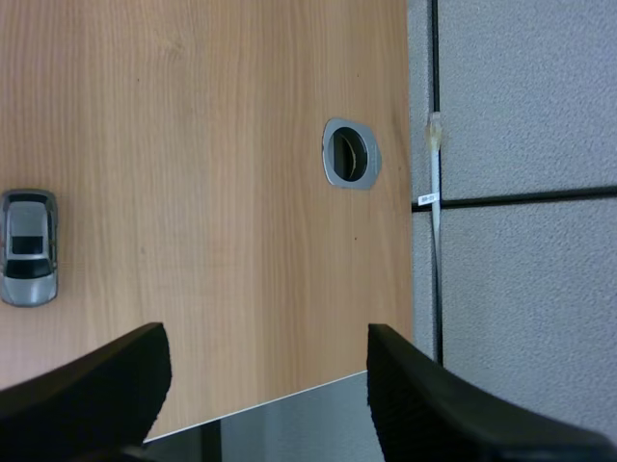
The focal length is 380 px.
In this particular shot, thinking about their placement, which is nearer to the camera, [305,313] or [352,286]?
[305,313]

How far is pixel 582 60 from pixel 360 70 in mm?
237

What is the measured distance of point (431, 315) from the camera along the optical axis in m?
0.501

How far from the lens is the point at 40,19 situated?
0.227 metres

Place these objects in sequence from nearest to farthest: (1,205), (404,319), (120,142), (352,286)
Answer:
(1,205) < (120,142) < (352,286) < (404,319)

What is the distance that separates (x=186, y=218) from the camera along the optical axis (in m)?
0.282

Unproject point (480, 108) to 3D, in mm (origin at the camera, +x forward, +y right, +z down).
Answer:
(464, 212, -159)

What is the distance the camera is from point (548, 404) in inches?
16.69

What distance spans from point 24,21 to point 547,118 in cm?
48.0

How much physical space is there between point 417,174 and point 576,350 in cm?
27.1

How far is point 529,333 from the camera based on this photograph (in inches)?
17.21

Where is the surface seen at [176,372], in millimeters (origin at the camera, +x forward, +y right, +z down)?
(278, -100, 103)

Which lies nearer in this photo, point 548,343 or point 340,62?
point 340,62

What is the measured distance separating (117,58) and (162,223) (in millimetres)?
117

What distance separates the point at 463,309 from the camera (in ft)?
1.601

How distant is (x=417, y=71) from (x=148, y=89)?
13.89 inches

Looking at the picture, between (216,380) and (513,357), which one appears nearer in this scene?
(216,380)

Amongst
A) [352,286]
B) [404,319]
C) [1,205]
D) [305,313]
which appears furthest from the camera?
[404,319]

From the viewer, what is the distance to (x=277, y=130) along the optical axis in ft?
1.092

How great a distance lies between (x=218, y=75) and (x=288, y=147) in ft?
0.276

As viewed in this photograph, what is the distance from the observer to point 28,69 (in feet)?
0.732

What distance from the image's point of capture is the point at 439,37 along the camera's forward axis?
0.492 m

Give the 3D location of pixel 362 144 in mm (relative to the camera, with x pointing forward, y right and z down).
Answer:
(399, 55, -96)
